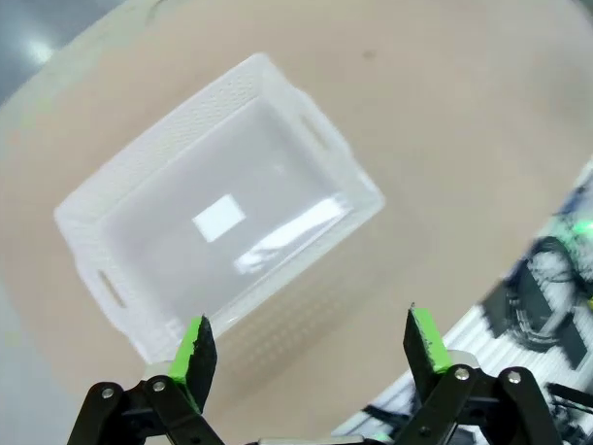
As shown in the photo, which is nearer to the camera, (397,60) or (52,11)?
(397,60)

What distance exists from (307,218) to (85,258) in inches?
10.09

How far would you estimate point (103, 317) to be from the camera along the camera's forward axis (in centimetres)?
38.2

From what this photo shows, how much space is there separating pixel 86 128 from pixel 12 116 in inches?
6.31

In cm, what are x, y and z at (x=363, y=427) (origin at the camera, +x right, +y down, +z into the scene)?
(11.3, 34.4, 51.7)

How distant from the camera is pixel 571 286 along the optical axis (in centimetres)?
59.1

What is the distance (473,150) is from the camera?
44.1 centimetres

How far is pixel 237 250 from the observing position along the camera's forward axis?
0.405m

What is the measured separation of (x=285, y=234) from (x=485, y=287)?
11.10 inches

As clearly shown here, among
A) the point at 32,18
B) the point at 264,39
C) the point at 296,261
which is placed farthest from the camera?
the point at 32,18

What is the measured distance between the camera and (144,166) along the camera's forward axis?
0.381 meters

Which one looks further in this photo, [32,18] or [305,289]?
[32,18]

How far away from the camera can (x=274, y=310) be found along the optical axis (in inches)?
15.84

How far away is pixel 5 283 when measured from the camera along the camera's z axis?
0.371m

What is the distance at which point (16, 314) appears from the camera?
0.368 m

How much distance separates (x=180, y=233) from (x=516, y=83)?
54.9cm

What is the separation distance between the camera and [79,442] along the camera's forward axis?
6.4 centimetres

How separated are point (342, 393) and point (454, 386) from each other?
35.6 centimetres

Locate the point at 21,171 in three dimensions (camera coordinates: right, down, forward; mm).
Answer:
(-392, -74, 390)

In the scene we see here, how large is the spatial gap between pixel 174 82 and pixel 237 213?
0.642ft

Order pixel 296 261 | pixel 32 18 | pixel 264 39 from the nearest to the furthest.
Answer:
pixel 296 261 < pixel 264 39 < pixel 32 18

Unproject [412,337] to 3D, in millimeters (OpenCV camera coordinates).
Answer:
(44, 44, 124)

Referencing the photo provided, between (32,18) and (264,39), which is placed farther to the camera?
(32,18)
